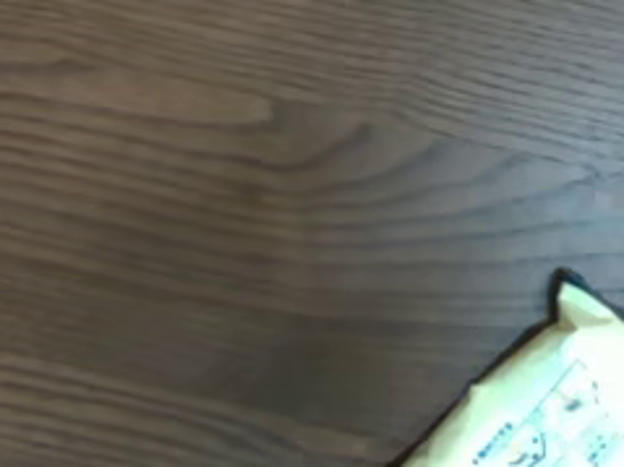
1. Give the depth of point (186, 63) relative to the camera. Round it.
35 cm
2. Quick one: depth of point (450, 168)? Round it.
34 cm
3. Camera distance of point (596, 150)? Round it.
33 cm
4. How far does point (257, 136) lie from the point of view of this shot? Round it.
35 cm
5. If you stretched a string from point (473, 136) straight to point (186, 63), how long would it be? Round it.
12 cm
6. Camera distance of point (473, 136)? Round it.
33 cm
7. At what distance from the camera does point (225, 22) appear? Round it.
35 cm
8. Check whether the distance from the camera to point (332, 163) is below 65 cm.
yes
